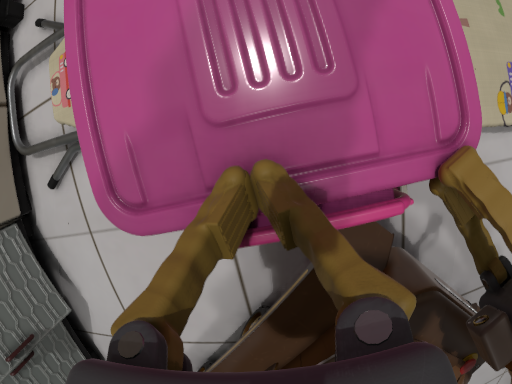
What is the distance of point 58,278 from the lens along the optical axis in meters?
0.512

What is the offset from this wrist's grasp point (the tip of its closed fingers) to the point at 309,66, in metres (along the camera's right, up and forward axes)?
(0.029, 0.063, -0.011)

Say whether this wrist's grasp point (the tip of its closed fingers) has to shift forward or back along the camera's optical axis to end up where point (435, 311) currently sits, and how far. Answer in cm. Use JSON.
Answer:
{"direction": "forward", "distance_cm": 8.3}

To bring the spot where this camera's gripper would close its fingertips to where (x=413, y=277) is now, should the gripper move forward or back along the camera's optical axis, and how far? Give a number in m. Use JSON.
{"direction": "forward", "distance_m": 0.115}

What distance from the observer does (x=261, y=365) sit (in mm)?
337

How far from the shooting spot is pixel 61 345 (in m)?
0.435

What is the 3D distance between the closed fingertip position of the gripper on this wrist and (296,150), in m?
0.030

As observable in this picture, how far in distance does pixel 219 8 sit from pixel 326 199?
0.414 ft

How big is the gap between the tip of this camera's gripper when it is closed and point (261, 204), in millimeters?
13

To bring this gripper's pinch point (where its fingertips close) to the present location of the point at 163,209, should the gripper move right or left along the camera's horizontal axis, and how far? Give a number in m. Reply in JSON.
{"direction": "left", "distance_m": 0.057}

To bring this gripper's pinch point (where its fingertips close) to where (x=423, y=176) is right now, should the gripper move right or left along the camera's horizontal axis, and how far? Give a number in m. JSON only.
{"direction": "right", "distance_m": 0.101}

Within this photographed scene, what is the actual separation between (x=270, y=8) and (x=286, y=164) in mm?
92

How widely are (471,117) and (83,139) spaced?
0.256 m

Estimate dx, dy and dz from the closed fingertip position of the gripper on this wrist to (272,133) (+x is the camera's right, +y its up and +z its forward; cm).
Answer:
(0.9, 2.8, 0.2)

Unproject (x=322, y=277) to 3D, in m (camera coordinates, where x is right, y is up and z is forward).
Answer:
(0.022, -0.028, 0.079)

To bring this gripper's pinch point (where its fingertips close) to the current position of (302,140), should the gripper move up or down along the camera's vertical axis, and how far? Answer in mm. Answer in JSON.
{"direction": "up", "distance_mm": 24}

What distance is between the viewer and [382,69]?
0.123 m

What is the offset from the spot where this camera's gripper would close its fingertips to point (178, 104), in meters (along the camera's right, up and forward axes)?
(-0.044, 0.047, 0.002)

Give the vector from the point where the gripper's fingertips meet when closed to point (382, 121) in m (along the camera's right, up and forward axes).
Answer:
(0.073, 0.037, -0.003)

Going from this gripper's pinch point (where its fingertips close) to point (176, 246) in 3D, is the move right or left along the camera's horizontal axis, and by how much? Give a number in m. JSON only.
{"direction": "left", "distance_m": 0.030}
